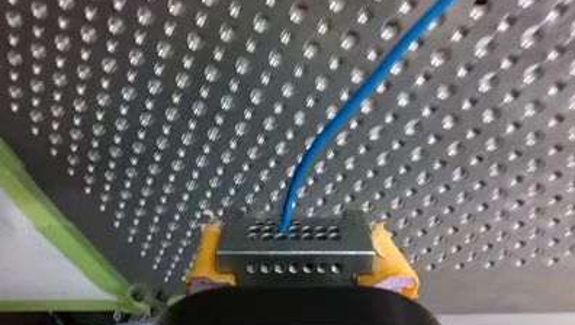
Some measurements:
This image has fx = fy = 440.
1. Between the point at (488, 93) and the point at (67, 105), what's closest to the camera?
The point at (488, 93)
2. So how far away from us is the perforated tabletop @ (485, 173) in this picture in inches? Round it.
10 in
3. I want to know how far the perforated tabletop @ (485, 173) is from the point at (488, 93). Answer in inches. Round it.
2 in
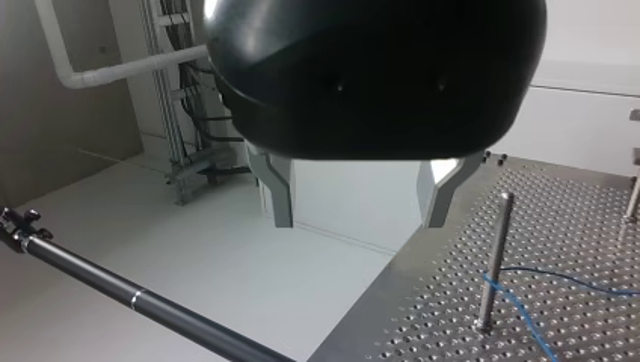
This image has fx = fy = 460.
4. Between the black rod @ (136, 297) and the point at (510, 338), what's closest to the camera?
The point at (510, 338)
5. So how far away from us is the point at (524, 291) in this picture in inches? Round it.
21 in
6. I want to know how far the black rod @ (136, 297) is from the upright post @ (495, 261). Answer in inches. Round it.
17 in
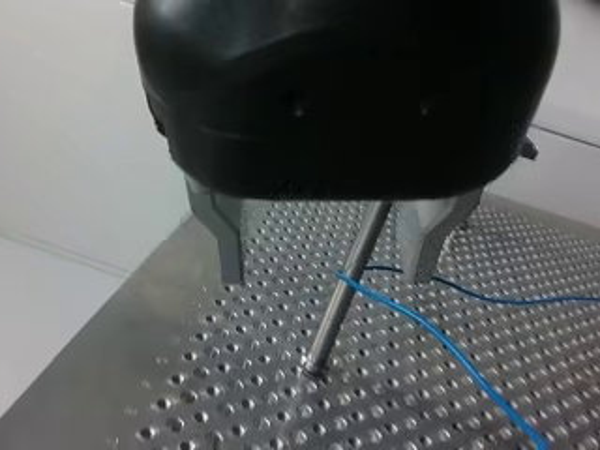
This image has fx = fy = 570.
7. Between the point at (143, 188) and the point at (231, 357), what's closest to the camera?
The point at (231, 357)
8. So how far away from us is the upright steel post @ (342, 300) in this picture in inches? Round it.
12 in
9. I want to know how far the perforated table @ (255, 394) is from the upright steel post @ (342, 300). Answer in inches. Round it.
3 in
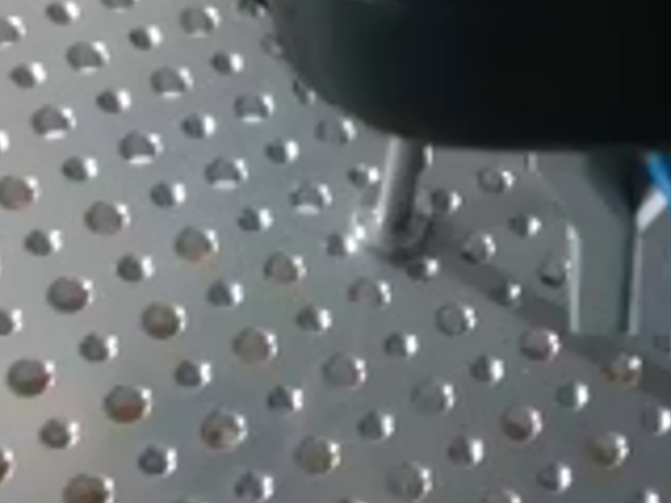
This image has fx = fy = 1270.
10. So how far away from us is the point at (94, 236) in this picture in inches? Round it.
11 in
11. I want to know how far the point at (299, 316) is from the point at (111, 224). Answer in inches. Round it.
2 in
